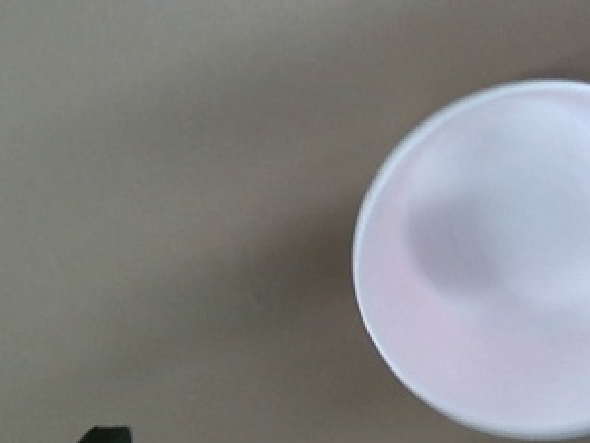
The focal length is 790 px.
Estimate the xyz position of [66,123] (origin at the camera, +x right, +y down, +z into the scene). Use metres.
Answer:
(-0.079, -0.035, 0.291)

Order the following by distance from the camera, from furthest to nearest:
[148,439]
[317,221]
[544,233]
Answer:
[148,439] > [317,221] > [544,233]

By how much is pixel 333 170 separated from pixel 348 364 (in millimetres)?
78

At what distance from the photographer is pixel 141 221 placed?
0.987 ft

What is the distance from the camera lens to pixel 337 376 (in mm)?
312

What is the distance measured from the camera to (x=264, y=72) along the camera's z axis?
0.895ft

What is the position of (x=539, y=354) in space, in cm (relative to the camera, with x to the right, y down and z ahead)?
(8.7, 4.7, 27.6)

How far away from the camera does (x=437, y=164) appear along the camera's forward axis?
10.43 inches

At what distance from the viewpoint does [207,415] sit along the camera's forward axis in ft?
1.075

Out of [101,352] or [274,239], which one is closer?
[274,239]

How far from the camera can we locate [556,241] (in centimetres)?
26.8

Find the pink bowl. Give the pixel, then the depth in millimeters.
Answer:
(546, 256), 270 millimeters

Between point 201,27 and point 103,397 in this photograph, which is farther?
point 103,397

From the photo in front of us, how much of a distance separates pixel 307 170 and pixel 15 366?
0.142 metres

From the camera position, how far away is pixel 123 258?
30.7cm

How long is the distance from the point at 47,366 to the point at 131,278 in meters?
0.053

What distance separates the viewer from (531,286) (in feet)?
0.896

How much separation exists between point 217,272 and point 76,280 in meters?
0.054
